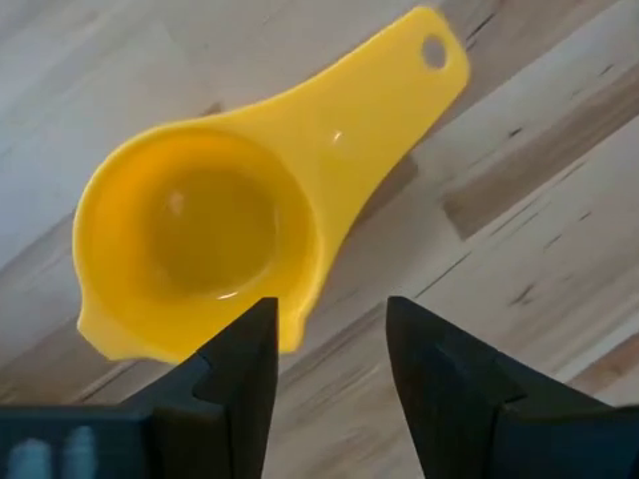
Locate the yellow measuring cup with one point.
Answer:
(204,246)

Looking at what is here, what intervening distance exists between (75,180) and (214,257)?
0.184 ft

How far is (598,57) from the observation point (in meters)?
0.173

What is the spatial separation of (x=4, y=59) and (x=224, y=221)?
0.089 meters

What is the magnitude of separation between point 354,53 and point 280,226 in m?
0.062

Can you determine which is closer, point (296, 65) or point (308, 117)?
point (308, 117)

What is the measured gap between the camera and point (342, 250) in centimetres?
17.1

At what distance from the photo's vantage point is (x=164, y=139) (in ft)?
0.375

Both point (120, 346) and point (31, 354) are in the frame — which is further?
point (31, 354)

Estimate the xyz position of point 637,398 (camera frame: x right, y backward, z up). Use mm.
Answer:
(153, -213, -77)

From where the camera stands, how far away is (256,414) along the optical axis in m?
0.075

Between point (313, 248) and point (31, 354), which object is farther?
point (31, 354)

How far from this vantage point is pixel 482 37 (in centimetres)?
16.3

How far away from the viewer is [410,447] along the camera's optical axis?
197mm

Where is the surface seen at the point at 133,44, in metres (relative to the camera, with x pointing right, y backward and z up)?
(-0.063, -0.142, 0.066)

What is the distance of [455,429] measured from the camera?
0.072 meters

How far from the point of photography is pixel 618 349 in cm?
20.5

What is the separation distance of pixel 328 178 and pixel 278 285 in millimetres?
46
